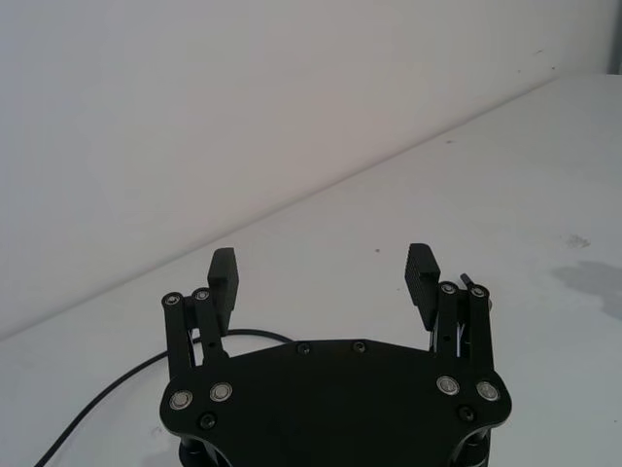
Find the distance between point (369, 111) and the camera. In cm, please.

It's 54.2 cm away.

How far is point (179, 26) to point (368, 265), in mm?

That's roughly 302 mm.

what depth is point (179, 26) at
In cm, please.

Point (179, 26) sits about 36.5 cm away.

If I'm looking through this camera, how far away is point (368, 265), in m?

I'd estimate 0.406 m.

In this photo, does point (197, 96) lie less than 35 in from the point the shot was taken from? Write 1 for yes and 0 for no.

1

